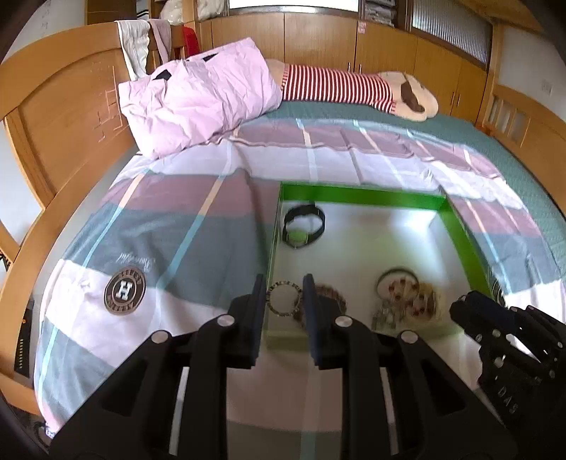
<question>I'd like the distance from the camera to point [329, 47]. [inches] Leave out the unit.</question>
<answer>33.1</answer>
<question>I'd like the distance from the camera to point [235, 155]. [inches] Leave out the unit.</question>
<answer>18.3</answer>
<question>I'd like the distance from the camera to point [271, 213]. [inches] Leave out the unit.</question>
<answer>14.1</answer>
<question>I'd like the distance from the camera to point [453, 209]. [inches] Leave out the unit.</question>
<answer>10.3</answer>
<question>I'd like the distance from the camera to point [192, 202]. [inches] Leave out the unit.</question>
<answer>14.9</answer>
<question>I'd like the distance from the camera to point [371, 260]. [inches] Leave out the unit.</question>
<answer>11.5</answer>
